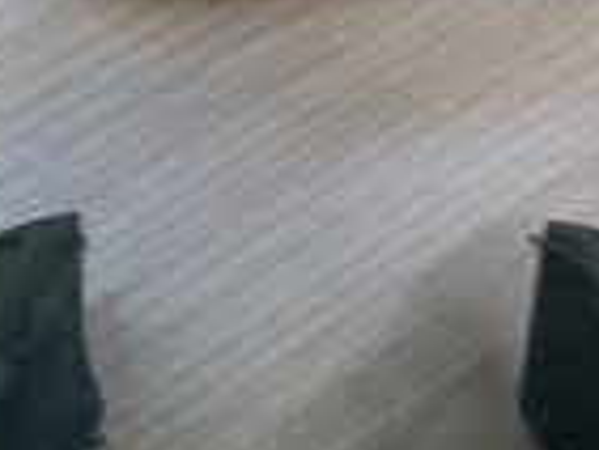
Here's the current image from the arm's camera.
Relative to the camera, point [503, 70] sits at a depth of 0.126 metres.
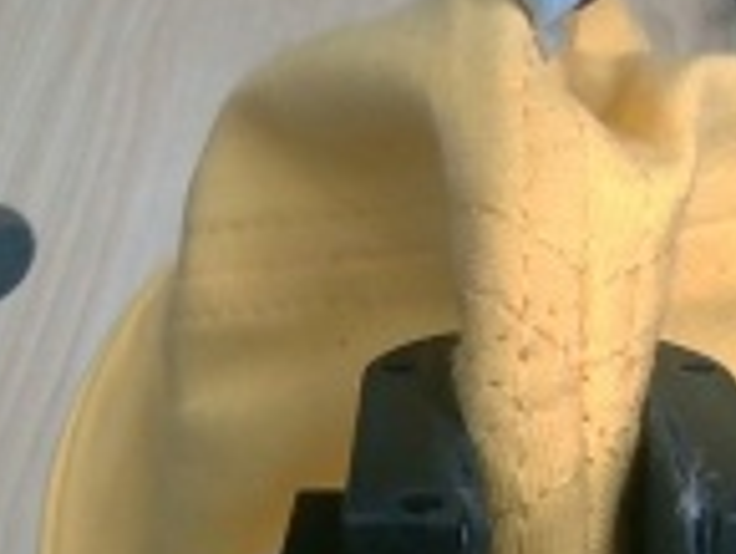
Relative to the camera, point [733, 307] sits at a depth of 0.137 metres.
